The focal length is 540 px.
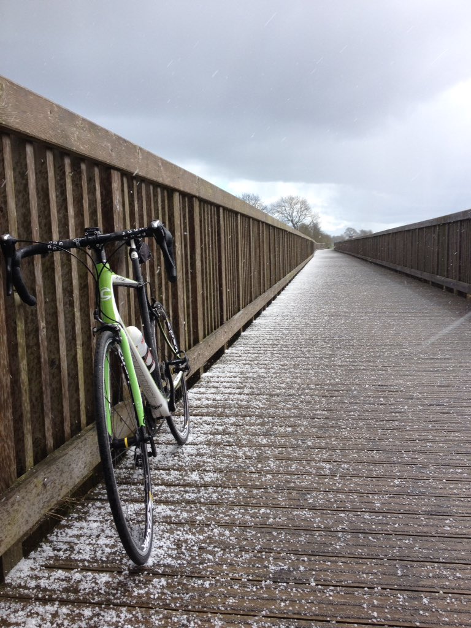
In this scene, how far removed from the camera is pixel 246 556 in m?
1.81

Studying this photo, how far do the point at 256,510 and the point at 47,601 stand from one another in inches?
32.8

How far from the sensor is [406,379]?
406 cm

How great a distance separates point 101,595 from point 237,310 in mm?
4336

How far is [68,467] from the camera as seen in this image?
2062 millimetres

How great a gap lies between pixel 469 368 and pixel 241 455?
98.8 inches

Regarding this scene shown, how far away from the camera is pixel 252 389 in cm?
388

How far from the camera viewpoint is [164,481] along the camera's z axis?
2.39 m

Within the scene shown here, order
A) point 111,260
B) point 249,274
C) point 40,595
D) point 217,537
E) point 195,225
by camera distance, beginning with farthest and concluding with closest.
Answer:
point 249,274
point 195,225
point 111,260
point 217,537
point 40,595

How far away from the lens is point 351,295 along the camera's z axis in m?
10.1

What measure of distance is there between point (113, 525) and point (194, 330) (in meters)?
2.14

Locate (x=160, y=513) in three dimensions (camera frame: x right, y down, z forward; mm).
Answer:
(-295, 784, 2111)

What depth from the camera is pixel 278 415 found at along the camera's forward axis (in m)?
3.29

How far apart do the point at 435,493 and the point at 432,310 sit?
232 inches

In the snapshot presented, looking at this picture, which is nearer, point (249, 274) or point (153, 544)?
point (153, 544)

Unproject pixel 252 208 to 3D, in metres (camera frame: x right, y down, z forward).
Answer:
(0.21, -1.33, 6.80)

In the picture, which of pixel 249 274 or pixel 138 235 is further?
pixel 249 274

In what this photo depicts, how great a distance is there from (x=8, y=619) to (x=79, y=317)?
3.64 feet

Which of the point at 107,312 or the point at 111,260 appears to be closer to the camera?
the point at 107,312

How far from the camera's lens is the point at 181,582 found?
1678 mm

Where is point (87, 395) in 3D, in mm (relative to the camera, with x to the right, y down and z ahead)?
(-646, 357, 2344)

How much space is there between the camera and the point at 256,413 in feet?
10.9

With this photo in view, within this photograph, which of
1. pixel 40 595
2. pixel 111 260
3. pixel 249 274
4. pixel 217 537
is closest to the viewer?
pixel 40 595
